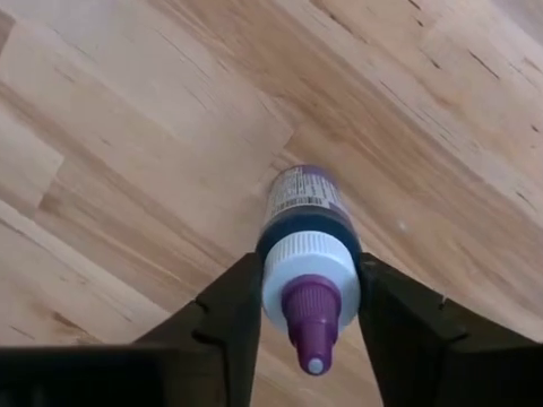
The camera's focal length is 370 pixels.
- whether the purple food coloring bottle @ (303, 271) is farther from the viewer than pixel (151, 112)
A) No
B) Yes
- A
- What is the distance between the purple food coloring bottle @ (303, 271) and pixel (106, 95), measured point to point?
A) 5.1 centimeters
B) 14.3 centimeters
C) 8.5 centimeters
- B
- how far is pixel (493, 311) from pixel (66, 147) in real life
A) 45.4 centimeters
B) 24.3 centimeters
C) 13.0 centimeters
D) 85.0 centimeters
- B
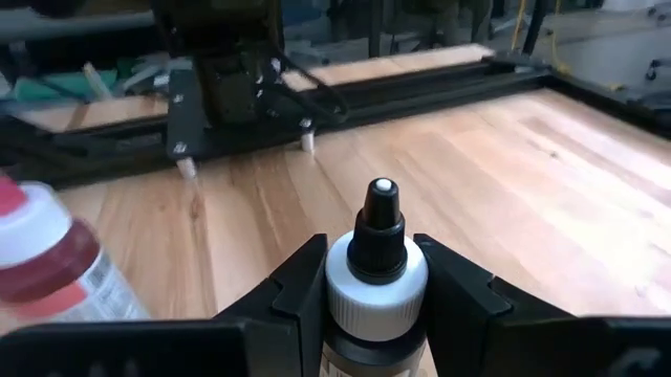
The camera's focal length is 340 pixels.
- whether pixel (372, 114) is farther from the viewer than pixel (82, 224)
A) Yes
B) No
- A
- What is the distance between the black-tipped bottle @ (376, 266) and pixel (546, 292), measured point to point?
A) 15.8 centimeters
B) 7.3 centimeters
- A
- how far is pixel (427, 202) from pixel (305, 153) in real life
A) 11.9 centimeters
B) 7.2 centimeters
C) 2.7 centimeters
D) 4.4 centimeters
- A
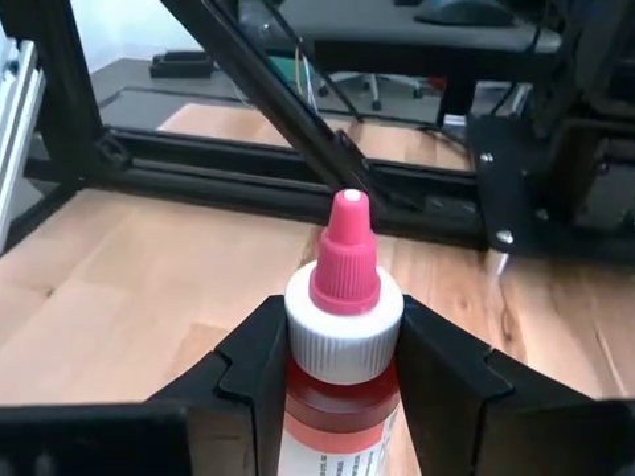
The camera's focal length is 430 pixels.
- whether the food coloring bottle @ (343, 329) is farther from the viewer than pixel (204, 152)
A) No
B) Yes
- A
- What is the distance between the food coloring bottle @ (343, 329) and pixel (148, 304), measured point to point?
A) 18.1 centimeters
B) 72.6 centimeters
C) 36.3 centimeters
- A
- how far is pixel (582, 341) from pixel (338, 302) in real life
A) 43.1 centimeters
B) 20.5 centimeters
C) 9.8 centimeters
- B
